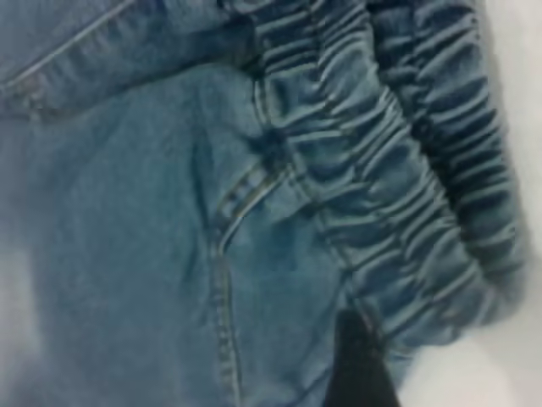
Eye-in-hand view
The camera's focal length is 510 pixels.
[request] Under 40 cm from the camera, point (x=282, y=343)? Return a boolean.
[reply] true
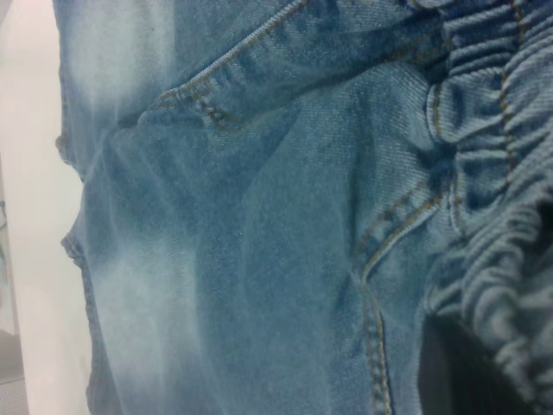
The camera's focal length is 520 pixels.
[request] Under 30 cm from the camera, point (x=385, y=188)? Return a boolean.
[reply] true
